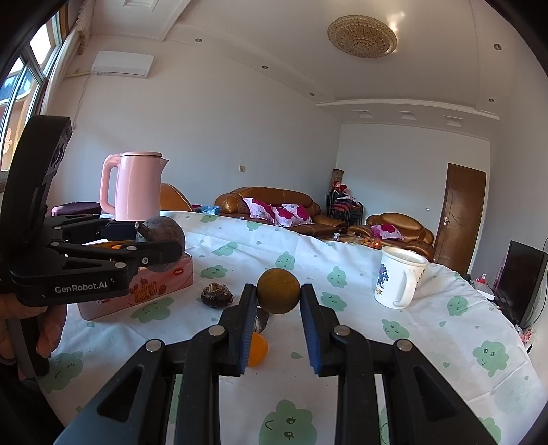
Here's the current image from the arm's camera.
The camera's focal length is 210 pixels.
Determine the vector, in m, from the camera's origin to the white mug, with components along x right, y down, z forward.

[0.211, 0.054, 0.305]

Suppose the camera sits at the origin with axes x right, y down, z forward. Where, in m, is the pink kettle?

[-0.343, -0.167, 0.428]

